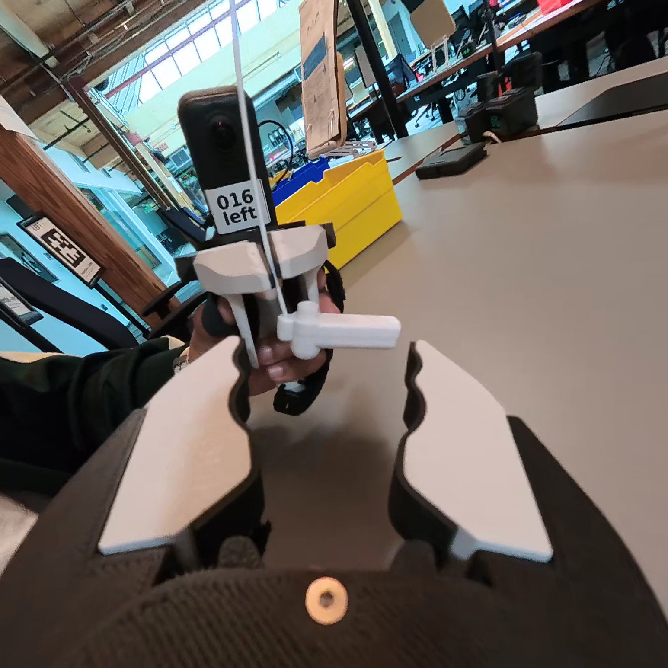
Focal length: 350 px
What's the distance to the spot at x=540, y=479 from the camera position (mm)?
Roughly 73 mm.
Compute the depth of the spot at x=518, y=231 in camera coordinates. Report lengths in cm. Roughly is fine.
Maybe 36 cm.
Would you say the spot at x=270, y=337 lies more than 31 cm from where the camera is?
No.
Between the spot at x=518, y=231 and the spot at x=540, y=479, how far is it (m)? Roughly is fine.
I'd say 0.35 m.
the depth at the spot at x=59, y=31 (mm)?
I'd say 4506 mm.
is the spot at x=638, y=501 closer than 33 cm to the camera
Yes.
